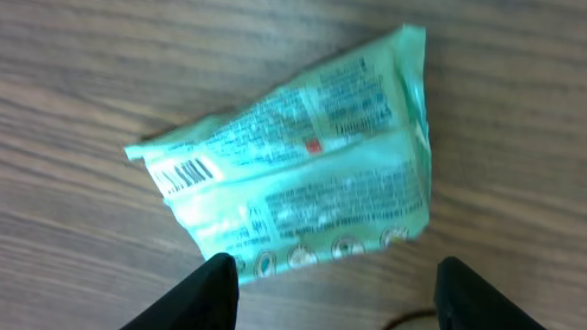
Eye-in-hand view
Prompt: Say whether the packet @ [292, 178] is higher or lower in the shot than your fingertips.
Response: higher

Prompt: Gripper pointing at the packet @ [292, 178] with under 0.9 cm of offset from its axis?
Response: nope

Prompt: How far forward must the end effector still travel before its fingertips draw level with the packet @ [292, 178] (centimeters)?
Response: 5.5 cm

